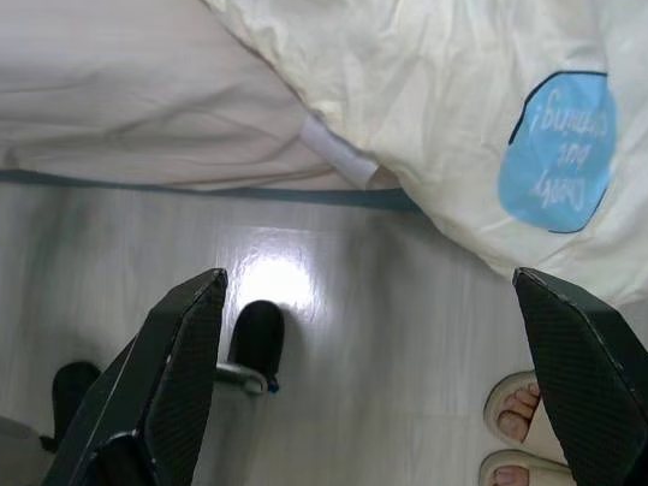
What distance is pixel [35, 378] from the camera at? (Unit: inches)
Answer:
28.0 inches
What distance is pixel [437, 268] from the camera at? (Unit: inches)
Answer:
29.7 inches
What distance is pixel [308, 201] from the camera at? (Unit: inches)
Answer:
29.0 inches
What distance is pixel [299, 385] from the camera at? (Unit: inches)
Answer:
28.9 inches
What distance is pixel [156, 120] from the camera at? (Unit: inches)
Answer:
15.4 inches
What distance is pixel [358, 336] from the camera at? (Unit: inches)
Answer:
29.3 inches
